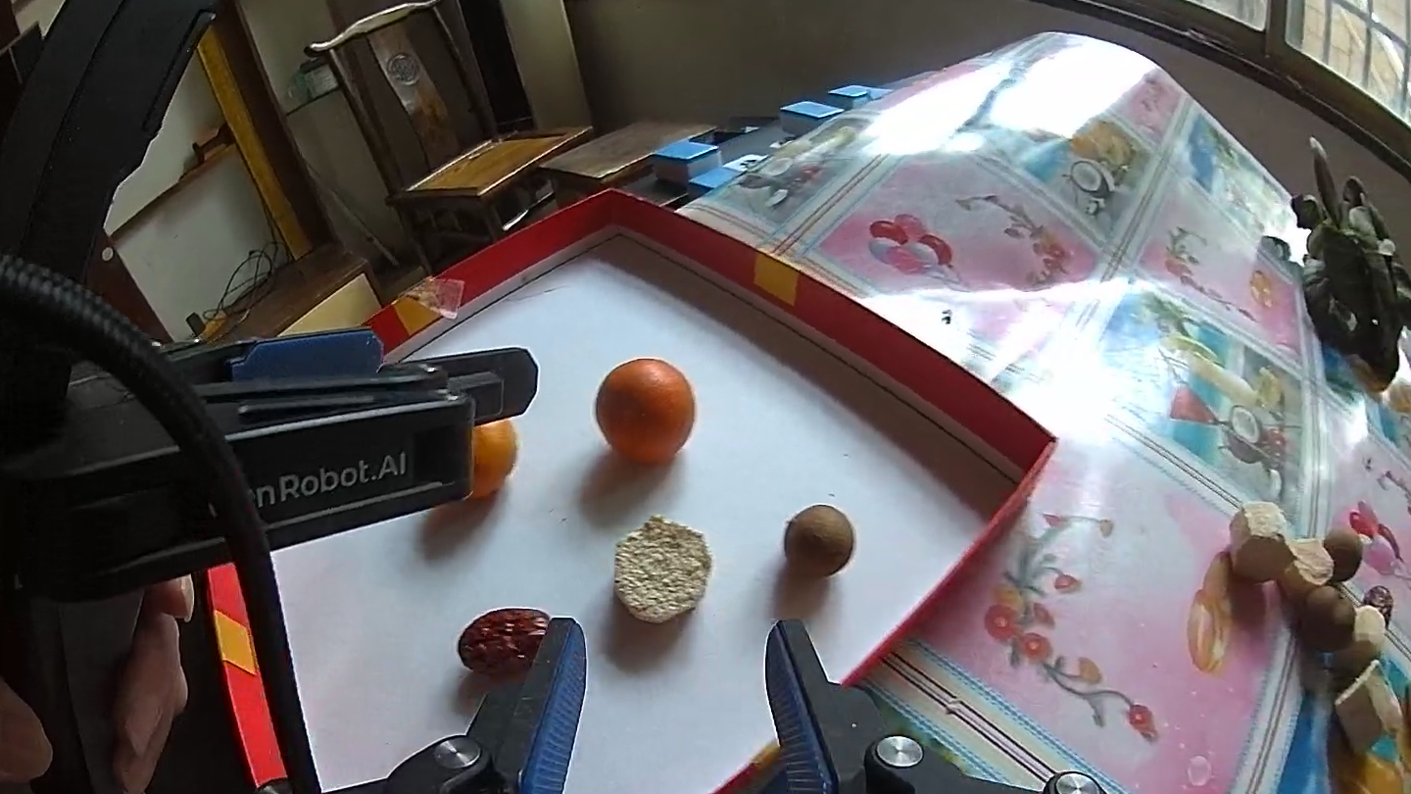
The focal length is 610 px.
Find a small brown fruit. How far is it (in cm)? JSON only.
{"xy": [819, 540], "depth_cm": 16.8}
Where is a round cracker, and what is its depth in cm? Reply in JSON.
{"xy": [662, 570], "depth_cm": 17.1}
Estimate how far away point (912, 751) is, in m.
0.07
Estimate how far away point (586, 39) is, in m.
1.55
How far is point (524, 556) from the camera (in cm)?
20.0
